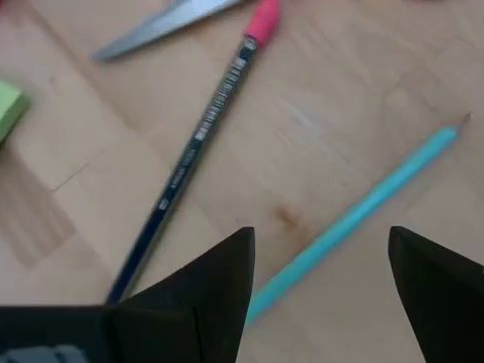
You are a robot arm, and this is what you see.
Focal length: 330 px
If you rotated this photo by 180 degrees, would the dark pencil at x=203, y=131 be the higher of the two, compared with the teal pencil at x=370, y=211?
no
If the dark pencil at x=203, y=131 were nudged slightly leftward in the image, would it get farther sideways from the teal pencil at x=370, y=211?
yes
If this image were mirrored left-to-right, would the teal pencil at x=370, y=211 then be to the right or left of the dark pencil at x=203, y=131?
left
